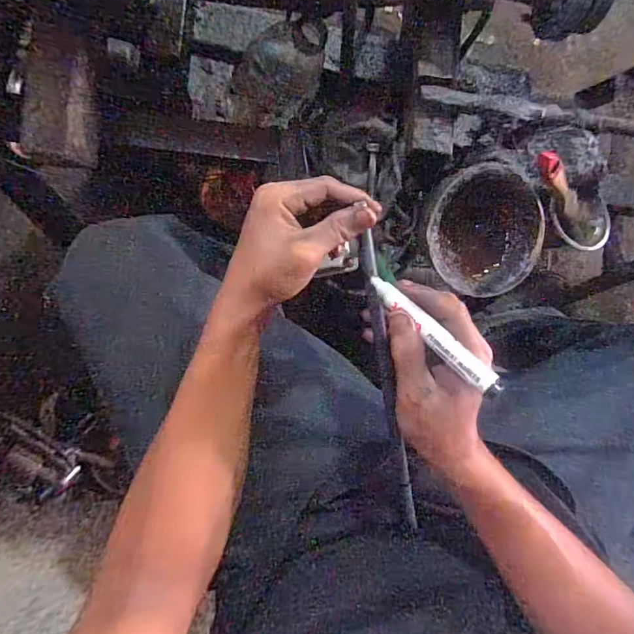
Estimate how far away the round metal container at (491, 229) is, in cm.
44.0
